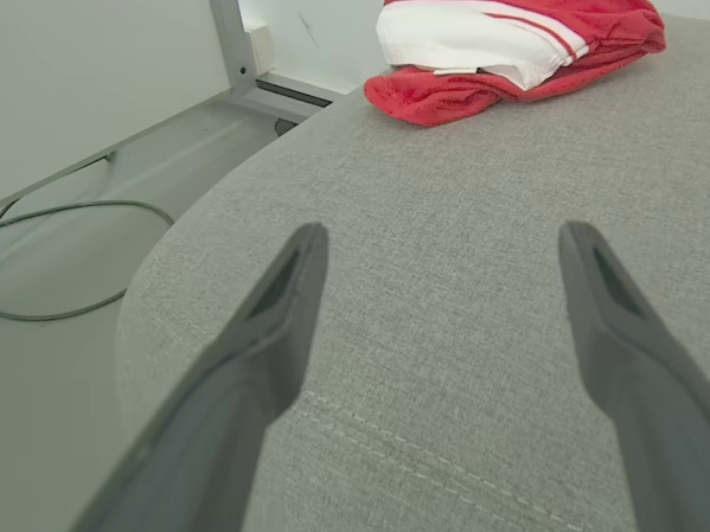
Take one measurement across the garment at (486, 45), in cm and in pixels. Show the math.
True span ≈ 18.4 cm
Opposite edges: (387, 54), (663, 29)
Apparent span = √((663 − 387)² + (54 − 29)²) = 277 px
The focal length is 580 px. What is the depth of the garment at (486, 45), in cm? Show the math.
Depth = focal length × true span / apparent span = 580 × 18.4 / 277 = 38.5 cm
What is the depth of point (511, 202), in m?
0.300
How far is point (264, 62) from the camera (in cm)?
106.2
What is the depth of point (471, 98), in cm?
36.9
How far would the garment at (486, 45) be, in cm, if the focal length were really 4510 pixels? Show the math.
Depth = focal length × true span / apparent span = 4510 × 18.4 / 277 = 299.6 cm
